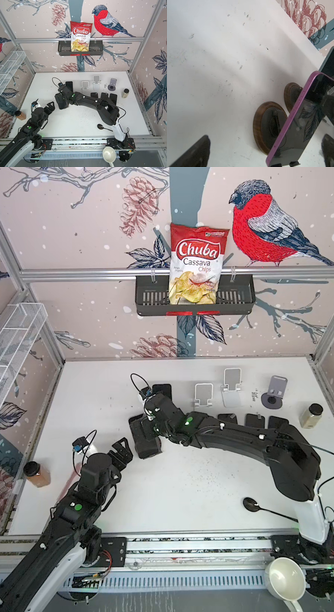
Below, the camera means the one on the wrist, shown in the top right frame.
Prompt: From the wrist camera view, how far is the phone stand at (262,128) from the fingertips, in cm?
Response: 12.5

